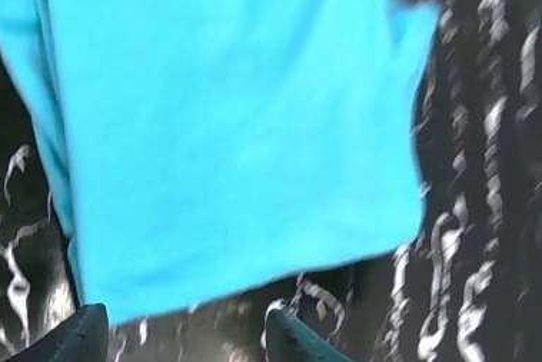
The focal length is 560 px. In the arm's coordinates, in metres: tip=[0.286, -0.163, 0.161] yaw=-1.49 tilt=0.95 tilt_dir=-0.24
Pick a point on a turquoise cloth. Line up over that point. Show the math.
Turquoise cloth: pixel (218, 95)
Going straight down, the gripper lands at: (68, 294)
Offset right in the picture: about 0.073 m
Offset up in the picture: about 0.107 m
Picture right, in the arm's axes = (cos(yaw), sin(yaw)) = (cos(-1.49), sin(-1.49)) = (0.081, -0.997)
Picture up, in the arm's axes = (-sin(yaw), cos(yaw)) = (0.997, 0.081)
Move = offset right * picture right + offset up * picture up = 0.073 * (0.081, -0.997) + 0.107 * (0.997, 0.081) = (0.113, -0.064) m
New position = tip + move = (0.286, -0.163) + (0.113, -0.064) = (0.399, -0.227) m
Distance to move = sqrt(0.113^2 + (-0.064)^2) = 0.130 m
Lined up to begin with (within 0.02 m)? 0.130 >= 0.02, so no
